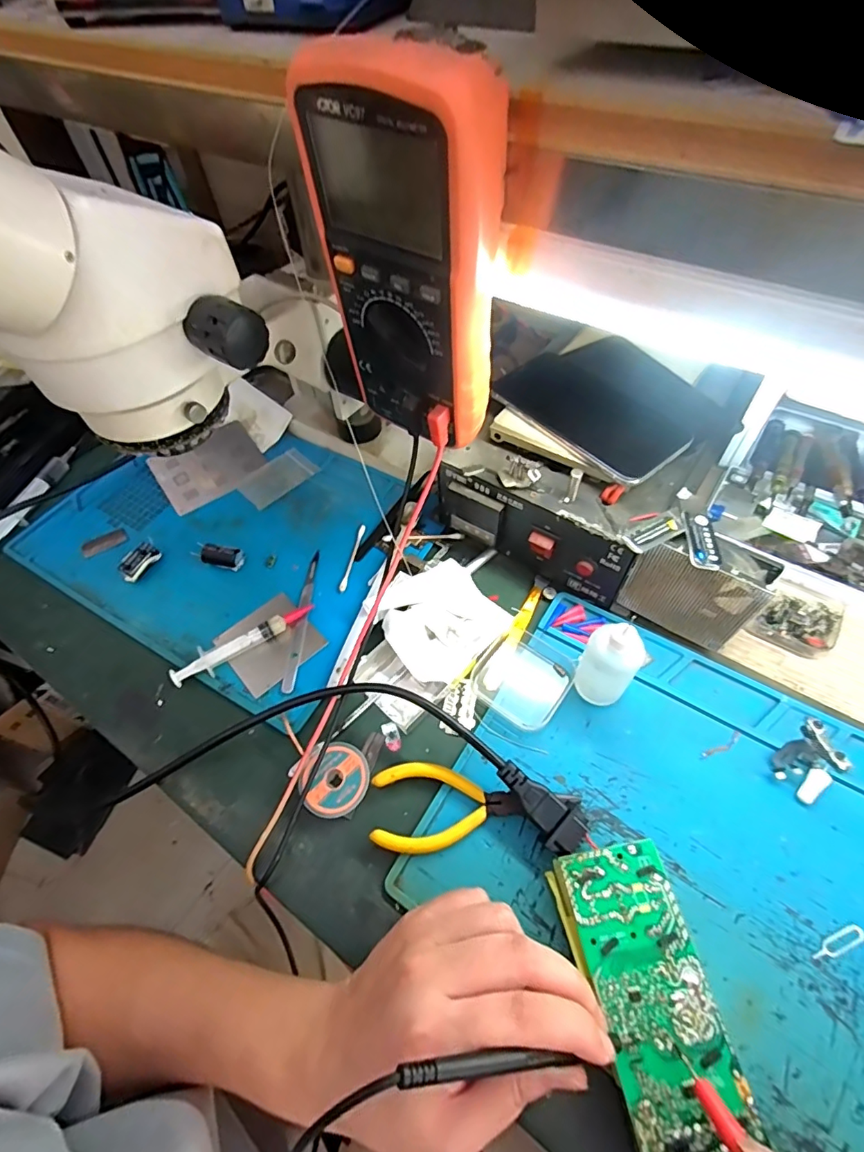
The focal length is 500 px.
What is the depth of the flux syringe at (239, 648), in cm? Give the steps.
Edge pixels: (171, 681), (313, 607)
Actual size ≈ 12.5 cm
Size in pixels = √((313 - 171)² + (681 - 607)²) = 160 px
Depth = focal length · actual size / size in pixels = 500 · 12.5 / 160 = 39.1 cm
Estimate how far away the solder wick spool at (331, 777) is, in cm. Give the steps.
Edge pixels: (335, 742), (335, 819)
Actual size ≈ 5.1 cm
Size in pixels = 819 - 742 = 77 px
Depth = focal length · actual size / size in pixels = 500 · 5.1 / 77 = 33.1 cm
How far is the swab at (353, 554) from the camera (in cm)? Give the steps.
Edge pixels: (364, 524), (340, 593)
Actual size ≈ 6.4 cm
Size in pixels = √((364 - 340)² + (593 - 524)²) = 73 px
Depth = focal length · actual size / size in pixels = 500 · 6.4 / 73 = 43.8 cm
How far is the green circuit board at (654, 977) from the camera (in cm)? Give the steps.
Edge pixels: (603, 847), (707, 1151)
Actual size ≈ 16.4 cm
Size in pixels = √((707 - 603)² + (1151 - 847)²) = 321 px
Depth = focal length · actual size / size in pixels = 500 · 16.4 / 321 = 25.5 cm
